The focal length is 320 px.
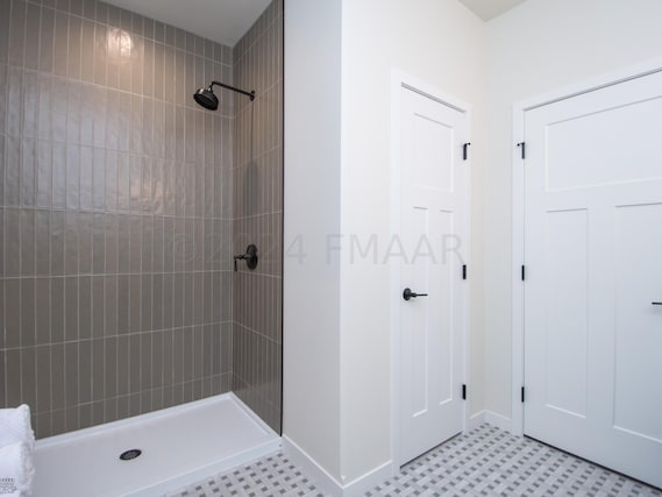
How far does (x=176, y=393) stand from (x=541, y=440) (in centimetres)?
247

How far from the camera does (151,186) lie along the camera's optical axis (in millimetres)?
2211

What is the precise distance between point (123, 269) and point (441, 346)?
214cm

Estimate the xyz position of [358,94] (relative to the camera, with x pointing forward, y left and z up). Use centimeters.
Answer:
(158, -13, 76)

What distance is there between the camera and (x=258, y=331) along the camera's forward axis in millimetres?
2223

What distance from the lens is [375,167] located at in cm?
166

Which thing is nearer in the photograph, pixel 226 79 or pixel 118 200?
pixel 118 200

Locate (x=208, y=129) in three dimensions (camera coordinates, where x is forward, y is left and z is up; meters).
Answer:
(2.47, 0.96, 0.93)

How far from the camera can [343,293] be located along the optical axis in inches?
60.8

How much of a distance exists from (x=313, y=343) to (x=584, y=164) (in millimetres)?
1841

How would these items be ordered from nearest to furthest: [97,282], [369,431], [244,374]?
[369,431], [97,282], [244,374]

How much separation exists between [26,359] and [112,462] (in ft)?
2.63

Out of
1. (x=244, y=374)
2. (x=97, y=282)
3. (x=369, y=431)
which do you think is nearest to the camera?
(x=369, y=431)

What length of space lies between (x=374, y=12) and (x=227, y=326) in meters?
2.32

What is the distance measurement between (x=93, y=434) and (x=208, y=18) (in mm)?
2894

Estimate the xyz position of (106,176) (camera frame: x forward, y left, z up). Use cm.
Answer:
(204, 148, 48)

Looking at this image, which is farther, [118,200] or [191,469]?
[118,200]

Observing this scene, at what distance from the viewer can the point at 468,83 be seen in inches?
86.4

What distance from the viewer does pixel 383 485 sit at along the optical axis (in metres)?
1.65

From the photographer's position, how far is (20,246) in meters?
1.79

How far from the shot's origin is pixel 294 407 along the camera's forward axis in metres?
1.85

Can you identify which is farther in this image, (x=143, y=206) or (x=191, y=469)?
(x=143, y=206)

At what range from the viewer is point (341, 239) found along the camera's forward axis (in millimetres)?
1535
